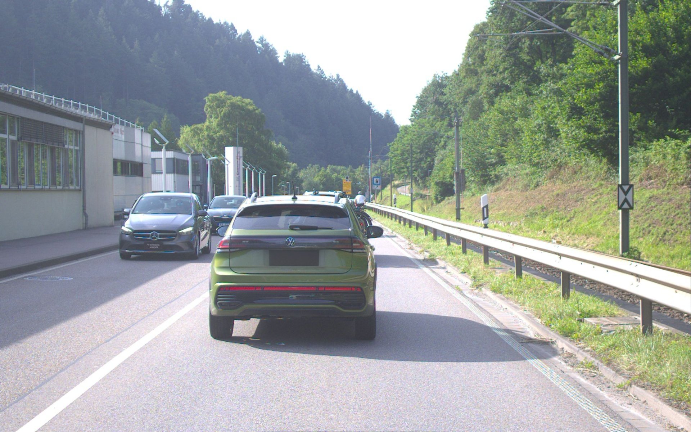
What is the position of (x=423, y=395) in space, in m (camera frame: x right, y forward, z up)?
(0.61, 9.51, -1.41)

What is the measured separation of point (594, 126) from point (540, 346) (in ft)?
164

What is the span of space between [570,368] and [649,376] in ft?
4.40

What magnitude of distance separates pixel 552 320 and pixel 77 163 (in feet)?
102

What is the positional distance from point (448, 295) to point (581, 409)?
32.2 ft

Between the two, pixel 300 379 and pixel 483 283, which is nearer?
pixel 300 379

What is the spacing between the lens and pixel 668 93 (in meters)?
58.5

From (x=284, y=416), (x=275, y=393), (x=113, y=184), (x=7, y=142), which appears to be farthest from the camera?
(x=113, y=184)

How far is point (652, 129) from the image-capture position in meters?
58.7

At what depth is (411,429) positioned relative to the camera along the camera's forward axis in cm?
817

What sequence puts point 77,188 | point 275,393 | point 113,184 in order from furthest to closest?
1. point 113,184
2. point 77,188
3. point 275,393

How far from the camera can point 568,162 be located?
255ft

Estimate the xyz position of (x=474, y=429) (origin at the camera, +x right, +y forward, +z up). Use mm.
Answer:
(865, 8153, -1433)

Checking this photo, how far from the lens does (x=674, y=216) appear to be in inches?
1733

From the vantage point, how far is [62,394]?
942cm

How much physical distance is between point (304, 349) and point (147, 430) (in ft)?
13.7

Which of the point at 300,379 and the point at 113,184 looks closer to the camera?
the point at 300,379

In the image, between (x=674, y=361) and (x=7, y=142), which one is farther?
(x=7, y=142)

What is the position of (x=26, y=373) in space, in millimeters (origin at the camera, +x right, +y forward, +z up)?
(-2683, 10436, -1356)

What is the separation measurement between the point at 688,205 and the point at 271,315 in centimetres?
3525

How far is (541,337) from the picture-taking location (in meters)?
13.5

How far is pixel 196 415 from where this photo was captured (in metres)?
8.51

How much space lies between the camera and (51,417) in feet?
27.4
